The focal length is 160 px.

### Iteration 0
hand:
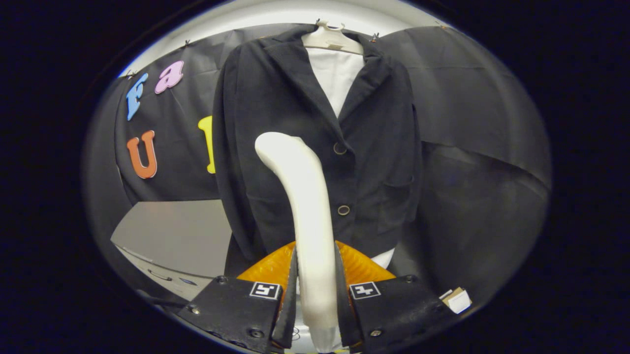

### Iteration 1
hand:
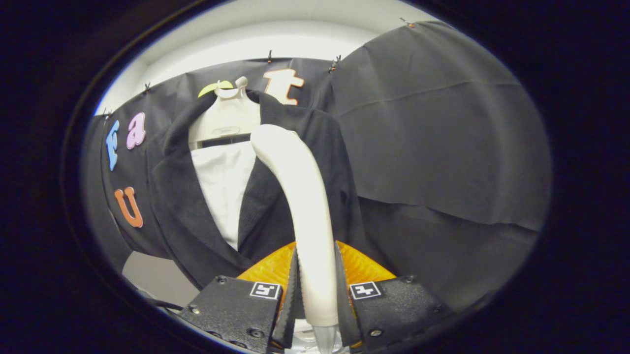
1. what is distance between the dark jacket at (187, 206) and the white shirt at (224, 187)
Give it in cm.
7.7 cm
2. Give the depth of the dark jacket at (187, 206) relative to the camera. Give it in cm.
17.7 cm
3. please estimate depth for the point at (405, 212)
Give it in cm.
45.5 cm
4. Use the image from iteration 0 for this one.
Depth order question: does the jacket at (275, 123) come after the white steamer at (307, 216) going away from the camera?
Yep
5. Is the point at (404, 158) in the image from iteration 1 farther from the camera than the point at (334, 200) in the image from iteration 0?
Yep
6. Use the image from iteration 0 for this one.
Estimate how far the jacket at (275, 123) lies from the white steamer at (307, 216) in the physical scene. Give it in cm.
17.1 cm
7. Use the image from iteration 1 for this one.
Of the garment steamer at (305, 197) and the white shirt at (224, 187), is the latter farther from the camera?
Yep
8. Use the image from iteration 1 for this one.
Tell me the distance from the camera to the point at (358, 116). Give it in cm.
57.3 cm
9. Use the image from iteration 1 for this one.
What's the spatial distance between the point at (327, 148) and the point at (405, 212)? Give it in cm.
37.3 cm
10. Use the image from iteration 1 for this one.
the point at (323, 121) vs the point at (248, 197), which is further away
The point at (323, 121)
